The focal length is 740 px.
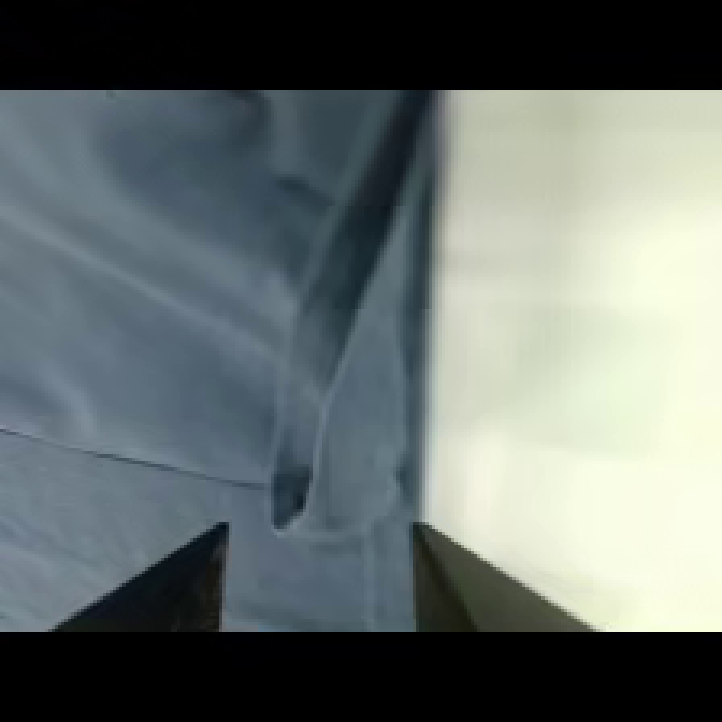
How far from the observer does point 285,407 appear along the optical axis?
250 mm

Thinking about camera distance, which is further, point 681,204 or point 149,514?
point 149,514

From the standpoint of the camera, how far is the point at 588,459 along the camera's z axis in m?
0.209

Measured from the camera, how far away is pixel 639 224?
0.176 meters

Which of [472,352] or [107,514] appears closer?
[472,352]

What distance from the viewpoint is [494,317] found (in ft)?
0.664

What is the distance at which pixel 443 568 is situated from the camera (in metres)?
0.165

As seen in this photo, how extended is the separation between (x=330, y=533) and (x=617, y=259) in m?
0.137

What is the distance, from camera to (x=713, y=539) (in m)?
0.204

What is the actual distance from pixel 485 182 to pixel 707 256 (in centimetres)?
5.5

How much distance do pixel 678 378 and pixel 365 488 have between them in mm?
103

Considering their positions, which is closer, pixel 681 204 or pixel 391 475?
pixel 681 204

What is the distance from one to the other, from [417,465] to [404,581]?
0.051 metres

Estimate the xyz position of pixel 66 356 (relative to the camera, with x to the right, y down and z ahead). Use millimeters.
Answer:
(-96, -17, 286)

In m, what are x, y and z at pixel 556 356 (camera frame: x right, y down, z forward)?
(0.066, -0.012, 0.200)

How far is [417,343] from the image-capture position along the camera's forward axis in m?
0.217

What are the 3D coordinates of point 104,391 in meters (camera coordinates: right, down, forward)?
(-0.081, -0.004, 0.286)

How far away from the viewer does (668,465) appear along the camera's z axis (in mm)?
199

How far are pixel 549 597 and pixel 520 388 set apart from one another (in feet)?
0.243

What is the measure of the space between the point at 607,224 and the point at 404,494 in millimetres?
106

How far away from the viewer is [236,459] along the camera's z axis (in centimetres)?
27.1
